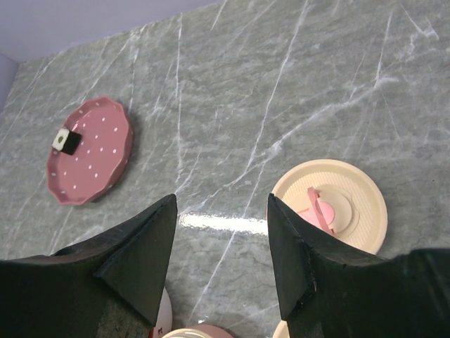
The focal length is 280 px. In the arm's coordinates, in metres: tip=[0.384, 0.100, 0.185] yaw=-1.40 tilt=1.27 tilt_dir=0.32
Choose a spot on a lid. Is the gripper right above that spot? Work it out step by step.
Lid: pixel (356, 216)
Going straight down, the gripper lands at: (299, 237)
Offset right in the picture ≈ 0.060 m
Offset up in the picture ≈ 0.015 m
Picture right, in the arm's axes = (cos(yaw), sin(yaw)) = (cos(-1.40), sin(-1.40)) = (0.170, -0.985)
Picture up, in the arm's axes = (-sin(yaw), cos(yaw)) = (0.985, 0.170)
Move = offset right × picture right + offset up × picture up = 0.060 × (0.170, -0.985) + 0.015 × (0.985, 0.170) = (0.025, -0.057) m
Target = tip + move = (0.384, 0.100) + (0.025, -0.057) = (0.409, 0.043) m
Length of the move = √(0.025² + (-0.057)²) = 0.062 m
Lined up (within 0.02 m)? 0.062 ≥ 0.02, so no
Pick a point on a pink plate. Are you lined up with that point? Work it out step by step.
Pink plate: pixel (80, 176)
Going straight down, the gripper lands at: (299, 237)
Offset right in the picture ≈ -0.358 m
Offset up in the picture ≈ 0.118 m
Picture right, in the arm's axes = (cos(yaw), sin(yaw)) = (cos(-1.40), sin(-1.40)) = (0.170, -0.985)
Picture up, in the arm's axes = (-sin(yaw), cos(yaw)) = (0.985, 0.170)
Move = offset right × picture right + offset up × picture up = -0.358 × (0.170, -0.985) + 0.118 × (0.985, 0.170) = (0.055, 0.373) m
Target = tip + move = (0.384, 0.100) + (0.055, 0.373) = (0.439, 0.473) m
Length of the move = √(0.055² + 0.373²) = 0.377 m
Lined up (within 0.02 m)? 0.377 ≥ 0.02, so no
